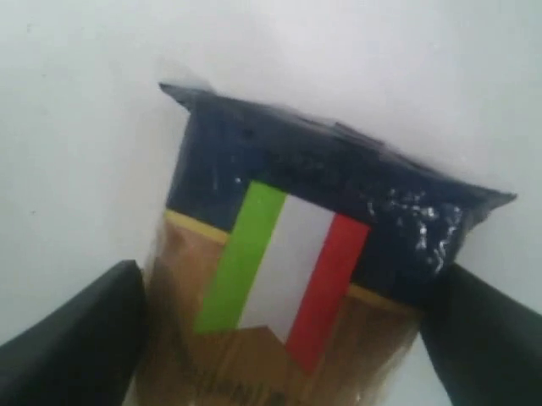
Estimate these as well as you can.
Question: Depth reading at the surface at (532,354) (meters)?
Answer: The depth is 0.071 meters.

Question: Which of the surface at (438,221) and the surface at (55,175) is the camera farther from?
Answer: The surface at (55,175) is the more distant one.

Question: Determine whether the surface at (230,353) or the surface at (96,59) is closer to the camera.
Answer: the surface at (230,353)

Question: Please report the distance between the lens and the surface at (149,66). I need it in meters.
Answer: About 0.132 meters from the camera.

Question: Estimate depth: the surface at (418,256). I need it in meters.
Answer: Roughly 0.093 meters.

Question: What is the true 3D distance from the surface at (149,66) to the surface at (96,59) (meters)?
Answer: I'd say 0.017 meters.

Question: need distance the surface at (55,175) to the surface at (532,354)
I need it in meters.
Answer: Straight line: 0.133 meters.

